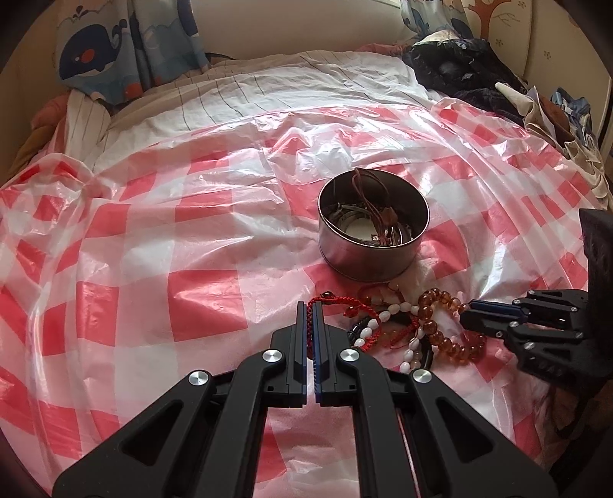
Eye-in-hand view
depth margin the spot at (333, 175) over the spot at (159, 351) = 14 centimeters
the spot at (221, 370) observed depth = 13 centimeters
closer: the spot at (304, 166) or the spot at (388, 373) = The spot at (388, 373)
